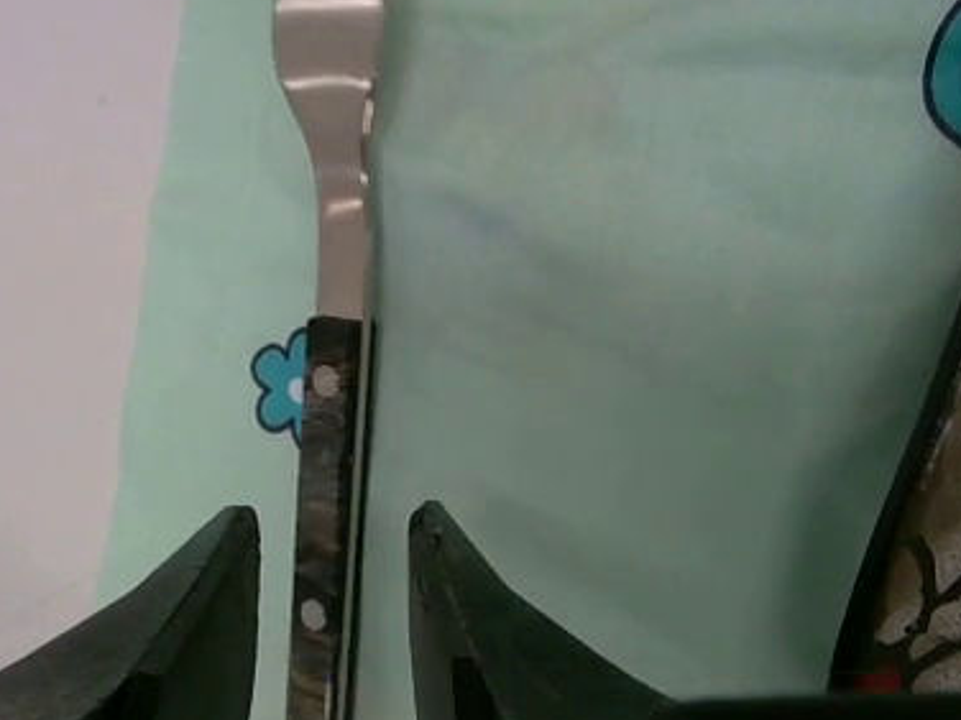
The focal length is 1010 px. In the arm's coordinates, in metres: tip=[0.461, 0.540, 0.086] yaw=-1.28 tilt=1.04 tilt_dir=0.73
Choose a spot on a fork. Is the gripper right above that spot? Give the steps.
Fork: at (325, 60)
Going straight down, the gripper lands at: (480, 504)
Error right in the image ~ -0.021 m
Error up in the image ~ 0.081 m
Image right, in the arm's axes = (cos(yaw), sin(yaw)) = (cos(-1.28), sin(-1.28)) = (0.287, -0.958)
Image up, in the arm's axes = (-sin(yaw), cos(yaw)) = (0.958, 0.287)
Move = error right * image right + error up * image up = -0.021 * (0.287, -0.958) + 0.081 * (0.958, 0.287) = (0.072, 0.043) m
Target = tip + move = (0.461, 0.540) + (0.072, 0.043) = (0.533, 0.583) m
Length of the move = sqrt(0.072**2 + 0.043**2) = 0.084 m
Lined up (within 0.02 m)? 0.084 >= 0.02, so no
